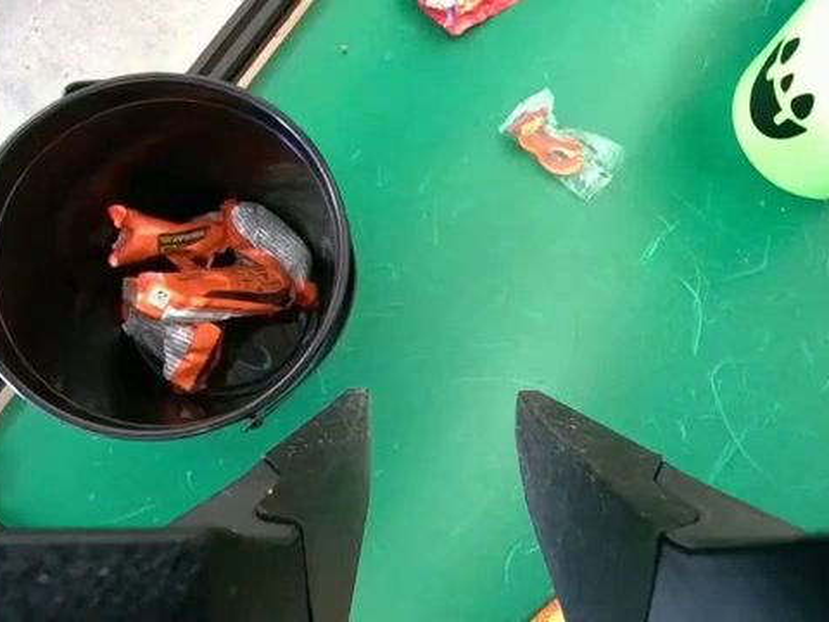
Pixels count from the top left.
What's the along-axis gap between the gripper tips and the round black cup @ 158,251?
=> 18.2 cm
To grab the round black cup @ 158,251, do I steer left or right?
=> Left
